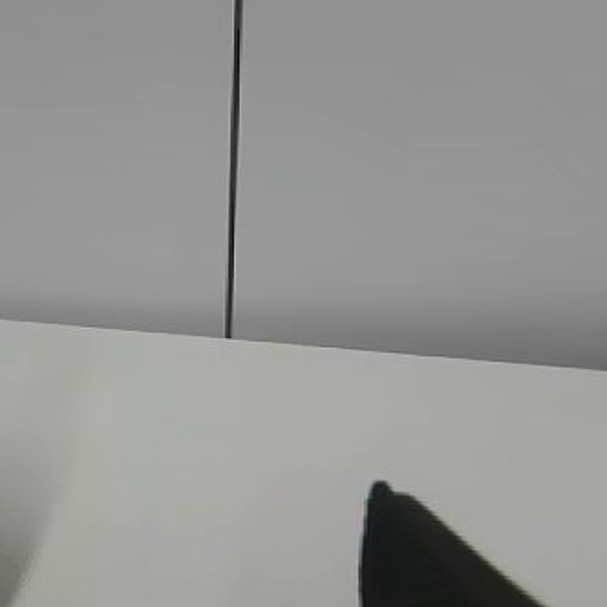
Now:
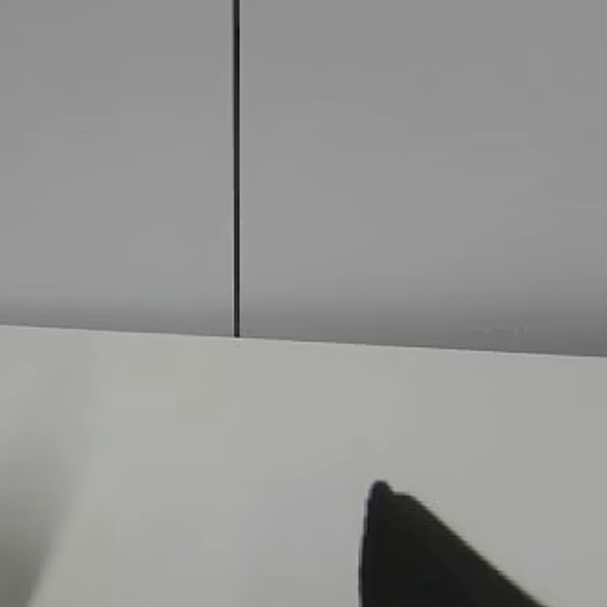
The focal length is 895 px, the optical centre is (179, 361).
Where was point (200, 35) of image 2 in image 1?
[201, 36]
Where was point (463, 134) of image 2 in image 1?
[460, 143]
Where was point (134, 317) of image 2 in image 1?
[126, 315]
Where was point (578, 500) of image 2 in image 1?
[563, 510]
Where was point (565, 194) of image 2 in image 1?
[559, 207]
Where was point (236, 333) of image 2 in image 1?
[228, 334]
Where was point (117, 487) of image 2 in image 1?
[105, 484]
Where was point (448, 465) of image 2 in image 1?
[435, 472]
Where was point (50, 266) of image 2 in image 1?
[44, 261]
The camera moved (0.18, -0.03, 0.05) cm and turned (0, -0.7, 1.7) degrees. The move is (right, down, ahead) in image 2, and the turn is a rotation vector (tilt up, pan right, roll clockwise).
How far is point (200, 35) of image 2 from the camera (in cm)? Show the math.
Match in image 1: (201, 36)
Lens distortion: small
Corrected for the turn = (201, 36) rotated by (0, 0.7, -1.7) degrees = (202, 35)
Shift in x = 202 - 200 = 2 px, too small to triangulate
Estimated depth: about 48.2 cm
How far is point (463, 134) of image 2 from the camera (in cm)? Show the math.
Match in image 1: (460, 143)
Lens distortion: small
Corrected for the turn = (460, 143) rotated by (0, 0.7, -1.7) degrees = (465, 134)
Shift in x = 465 - 463 = 2 px, too small to triangulate
Estimated depth: about 49.7 cm
